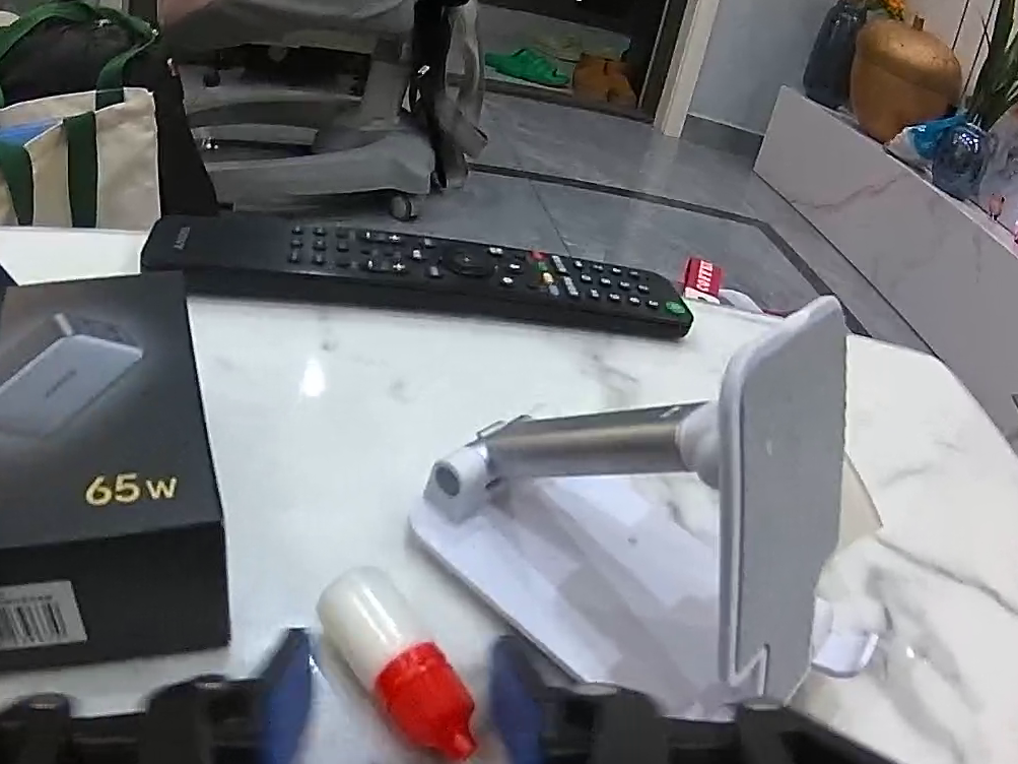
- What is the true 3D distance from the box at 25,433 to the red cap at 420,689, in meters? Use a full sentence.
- The actual distance between the box at 25,433 and the red cap at 420,689 is close to 0.103 meters.
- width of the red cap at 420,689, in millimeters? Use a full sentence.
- To grasp the red cap at 420,689, the gripper must open about 17 millimeters.
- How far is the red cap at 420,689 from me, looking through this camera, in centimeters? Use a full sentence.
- The camera is separated from the red cap at 420,689 by 15.7 centimeters.
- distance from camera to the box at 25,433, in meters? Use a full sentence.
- Relative to the camera, the box at 25,433 sits at a depth of 0.154 meters.
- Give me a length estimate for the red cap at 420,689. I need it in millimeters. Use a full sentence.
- The overall length of the red cap at 420,689 works out to 27 millimeters.
